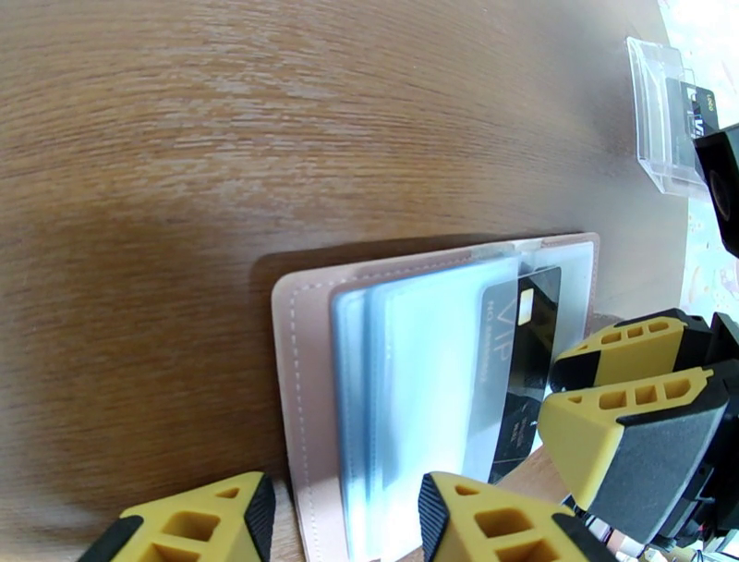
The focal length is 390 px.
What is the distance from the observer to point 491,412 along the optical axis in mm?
124

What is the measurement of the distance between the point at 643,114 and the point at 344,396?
27.9cm

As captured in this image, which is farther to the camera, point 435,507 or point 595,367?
point 595,367

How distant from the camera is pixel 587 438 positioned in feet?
0.31

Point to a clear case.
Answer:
(651, 129)

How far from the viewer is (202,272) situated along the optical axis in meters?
0.07

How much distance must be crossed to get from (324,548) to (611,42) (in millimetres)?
297

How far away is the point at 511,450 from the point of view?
140 mm

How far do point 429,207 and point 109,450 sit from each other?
9.8 cm

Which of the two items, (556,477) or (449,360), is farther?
(556,477)

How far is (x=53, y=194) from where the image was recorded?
53 mm

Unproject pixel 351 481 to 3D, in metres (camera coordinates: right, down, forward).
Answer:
(0.000, 0.050, 0.094)

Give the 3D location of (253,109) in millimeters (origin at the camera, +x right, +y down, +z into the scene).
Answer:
(-20, -37, 71)

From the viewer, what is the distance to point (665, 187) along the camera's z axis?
0.23 metres

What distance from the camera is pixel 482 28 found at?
9.9 centimetres

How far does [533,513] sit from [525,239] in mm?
91

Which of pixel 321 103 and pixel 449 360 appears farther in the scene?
pixel 449 360

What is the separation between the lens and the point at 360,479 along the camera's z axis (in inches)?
3.74
